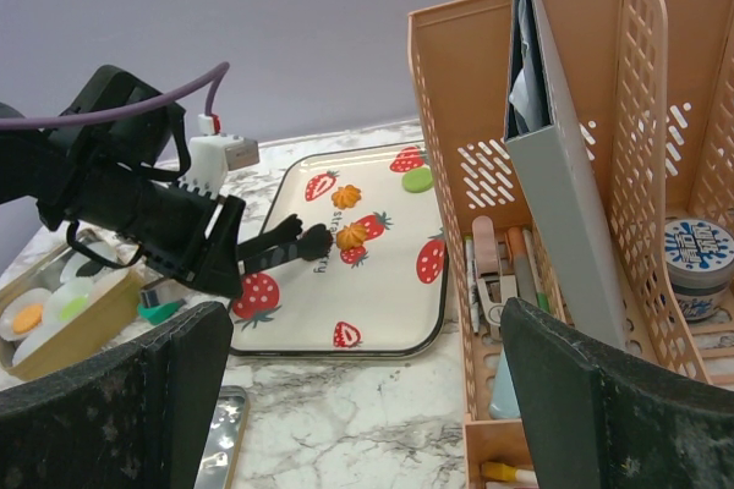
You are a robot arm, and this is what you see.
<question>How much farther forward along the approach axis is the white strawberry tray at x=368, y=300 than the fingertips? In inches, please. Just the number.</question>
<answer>8.9</answer>
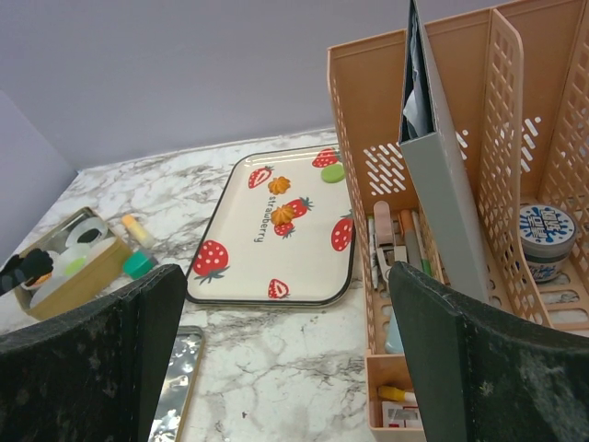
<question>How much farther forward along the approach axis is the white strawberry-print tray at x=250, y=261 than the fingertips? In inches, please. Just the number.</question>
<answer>9.6</answer>
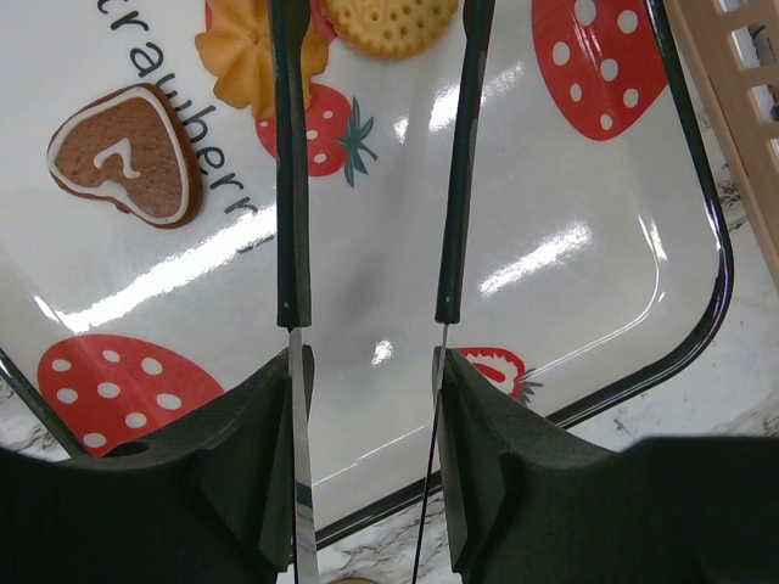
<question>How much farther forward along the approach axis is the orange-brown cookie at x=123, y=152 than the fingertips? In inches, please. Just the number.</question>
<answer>2.4</answer>
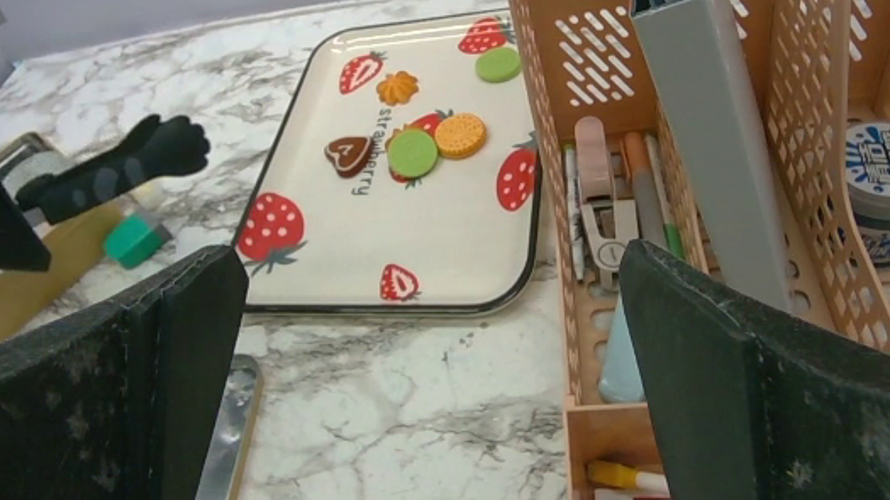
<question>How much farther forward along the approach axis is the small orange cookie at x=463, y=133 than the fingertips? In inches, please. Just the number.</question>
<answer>12.9</answer>
